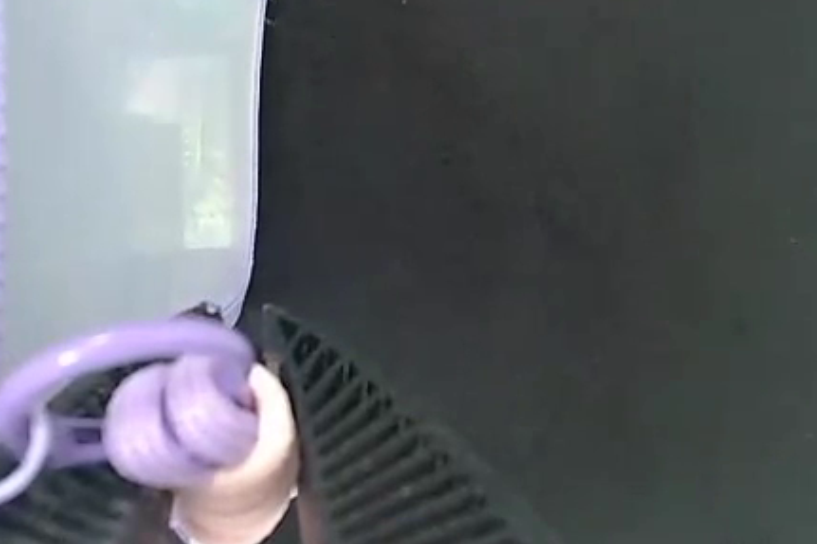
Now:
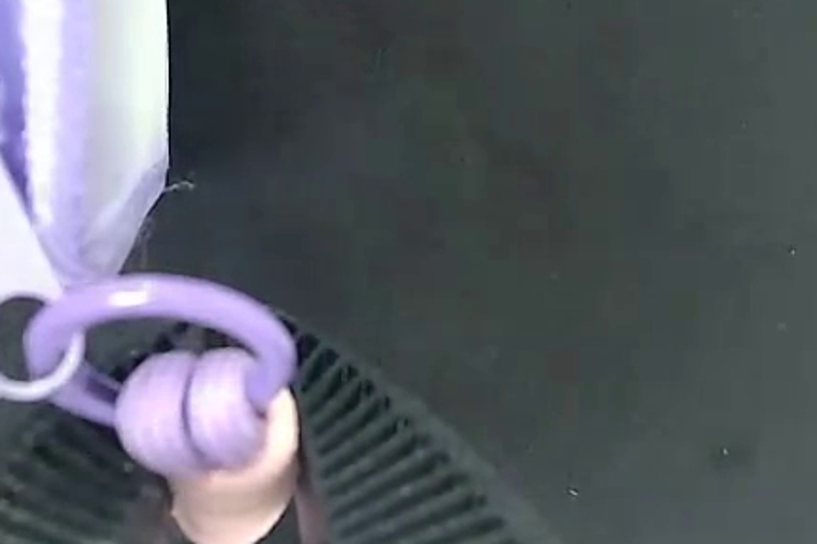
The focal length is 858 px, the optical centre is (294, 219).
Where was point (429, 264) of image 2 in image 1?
[481, 338]
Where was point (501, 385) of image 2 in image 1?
[535, 464]
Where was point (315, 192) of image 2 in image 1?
[382, 257]
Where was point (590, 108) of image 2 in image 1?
[651, 207]
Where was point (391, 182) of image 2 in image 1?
[455, 256]
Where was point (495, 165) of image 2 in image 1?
[555, 251]
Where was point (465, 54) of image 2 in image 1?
[539, 142]
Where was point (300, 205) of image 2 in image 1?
[366, 268]
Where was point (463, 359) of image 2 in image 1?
[502, 434]
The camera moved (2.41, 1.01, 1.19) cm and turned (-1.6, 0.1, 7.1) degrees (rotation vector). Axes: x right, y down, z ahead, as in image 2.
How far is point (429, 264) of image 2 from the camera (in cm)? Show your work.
Match in image 1: (481, 338)
Lens distortion: small
With the camera's turn undone = (481, 338) rotated by (1.6, -0.1, -7.1) degrees = (491, 290)
Disparity in x = 491 - 429 = 62 px
Pixels from centre = 491 - 294 = 197 px
Depth = (focal length * move right - pixels from centre * move ahead) / disparity = (858 * 2.41 - 197 * 1.19) / 62 = (2067.78 - 234.43) / 62 = 1833.35 / 62 = 29.6 cm
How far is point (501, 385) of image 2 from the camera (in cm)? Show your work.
Match in image 1: (535, 464)
Lens distortion: small
With the camera's turn undone = (535, 464) rotated by (1.6, -0.1, -7.1) degrees = (558, 407)
Disparity in x = 558 - 501 = 57 px
Pixels from centre = 558 - 294 = 264 px
Depth = (focal length * move right - pixels from centre * move ahead) / disparity = (858 * 2.41 - 264 * 1.19) / 57 = (2067.78 - 314.16) / 57 = 1753.62 / 57 = 30.8 cm
